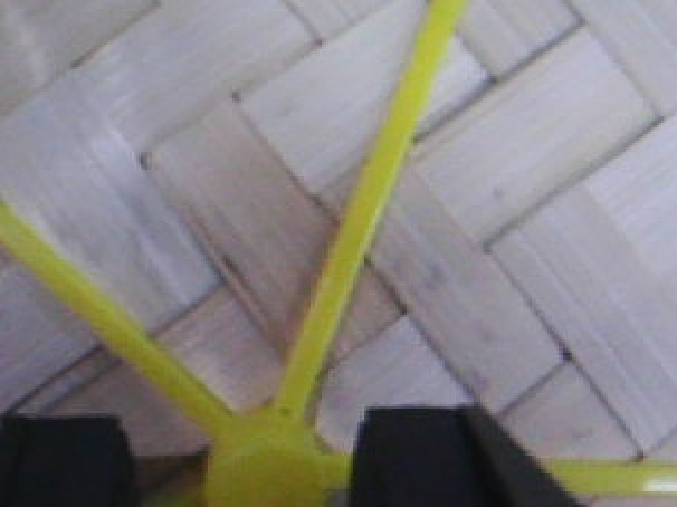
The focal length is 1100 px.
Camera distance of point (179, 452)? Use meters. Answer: 0.136 m.
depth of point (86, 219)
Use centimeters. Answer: 13.8 cm.
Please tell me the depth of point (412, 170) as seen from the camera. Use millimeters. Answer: 141 mm.
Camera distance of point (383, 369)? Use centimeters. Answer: 13.9 cm.
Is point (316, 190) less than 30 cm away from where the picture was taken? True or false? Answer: True.
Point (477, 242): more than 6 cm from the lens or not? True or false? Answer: True.
